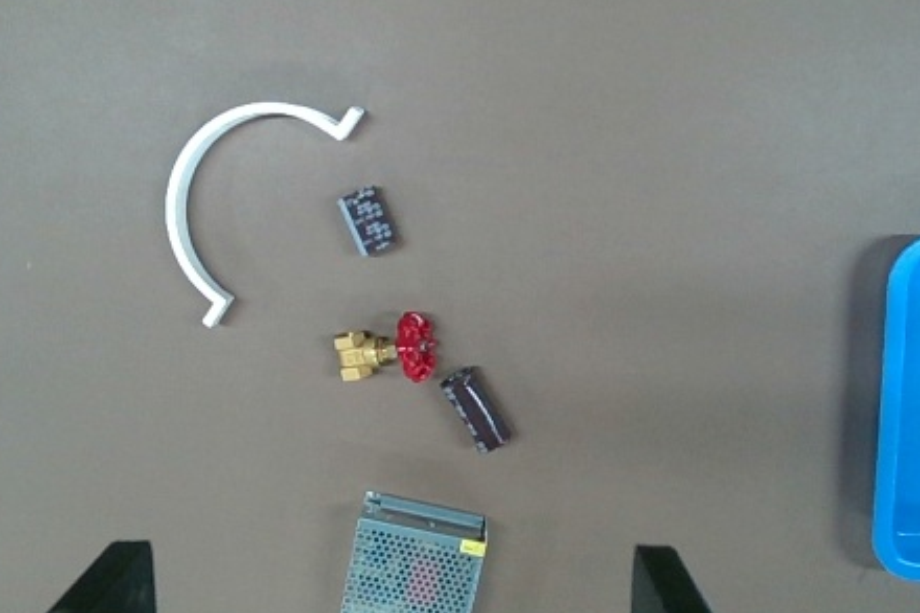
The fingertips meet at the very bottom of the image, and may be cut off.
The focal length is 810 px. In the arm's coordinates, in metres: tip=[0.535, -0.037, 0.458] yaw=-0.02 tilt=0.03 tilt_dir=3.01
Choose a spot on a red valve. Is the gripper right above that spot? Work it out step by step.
Red valve: pixel (417, 346)
Spot straight below the gripper: (448, 312)
Error right in the picture ≈ -0.022 m
Error up in the picture ≈ -0.019 m
Picture right, in the arm's axes = (cos(yaw), sin(yaw)) = (cos(-0.02), sin(-0.02)) = (1.000, -0.020)
Picture up, in the arm's axes = (-sin(yaw), cos(yaw)) = (0.020, 1.000)
Move = error right × picture right + error up × picture up = -0.022 × (1.000, -0.020) + (-0.019) × (0.020, 1.000) = (-0.022, -0.019) m
Goal = tip + move = (0.535, -0.037) + (-0.022, -0.019) = (0.513, -0.056) m
Length of the move = √((-0.022)² + (-0.019)²) = 0.029 m
Lined up (within 0.02 m)? 0.029 ≥ 0.02, so no
